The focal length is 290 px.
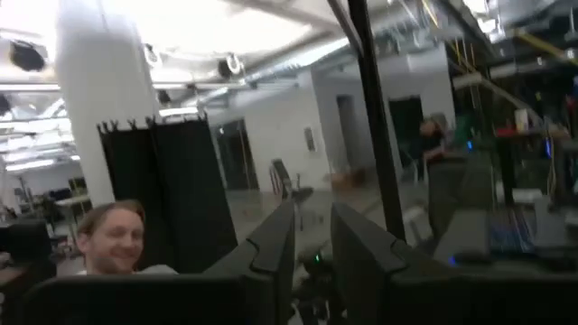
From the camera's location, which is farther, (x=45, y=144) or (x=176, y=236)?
(x=45, y=144)

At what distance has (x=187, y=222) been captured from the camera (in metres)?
1.01

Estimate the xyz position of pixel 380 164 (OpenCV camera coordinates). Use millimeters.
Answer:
(227, 3, 705)

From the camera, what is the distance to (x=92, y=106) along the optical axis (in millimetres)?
1665

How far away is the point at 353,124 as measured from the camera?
5.02 meters

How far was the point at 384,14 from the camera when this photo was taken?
3.84m

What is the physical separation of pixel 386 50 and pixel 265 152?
2.42m

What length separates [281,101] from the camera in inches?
194.63

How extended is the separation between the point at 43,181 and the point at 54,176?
12.9 cm

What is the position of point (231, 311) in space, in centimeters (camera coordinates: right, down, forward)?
(-0.6, 1.7, 3.3)

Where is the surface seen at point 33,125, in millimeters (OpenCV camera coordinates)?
(-3282, -490, 3749)

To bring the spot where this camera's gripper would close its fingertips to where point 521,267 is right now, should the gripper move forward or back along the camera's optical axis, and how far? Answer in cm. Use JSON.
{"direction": "forward", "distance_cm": 83.3}

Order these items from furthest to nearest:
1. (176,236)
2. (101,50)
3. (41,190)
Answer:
(41,190) > (101,50) > (176,236)

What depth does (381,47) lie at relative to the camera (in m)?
4.21

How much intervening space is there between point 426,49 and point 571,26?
150.0 cm

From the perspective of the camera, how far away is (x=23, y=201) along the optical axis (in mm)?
3673

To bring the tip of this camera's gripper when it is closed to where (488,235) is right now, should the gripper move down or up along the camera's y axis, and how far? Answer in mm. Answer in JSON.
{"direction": "down", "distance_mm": 263}

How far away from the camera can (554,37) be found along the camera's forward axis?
3.38 metres

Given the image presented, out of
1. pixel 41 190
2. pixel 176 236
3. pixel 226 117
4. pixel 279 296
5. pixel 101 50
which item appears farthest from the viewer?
pixel 226 117

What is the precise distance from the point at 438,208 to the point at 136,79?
204.8 centimetres

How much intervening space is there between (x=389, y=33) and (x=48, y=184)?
5.11 metres

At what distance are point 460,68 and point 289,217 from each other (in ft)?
15.18

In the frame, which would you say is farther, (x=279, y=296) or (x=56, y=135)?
(x=56, y=135)

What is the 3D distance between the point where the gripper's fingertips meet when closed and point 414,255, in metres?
0.05

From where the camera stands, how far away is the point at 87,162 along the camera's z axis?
1.68 metres

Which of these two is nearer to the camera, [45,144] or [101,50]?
[101,50]

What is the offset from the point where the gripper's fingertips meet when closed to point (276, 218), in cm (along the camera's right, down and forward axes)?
(-1.4, -0.2, -2.2)
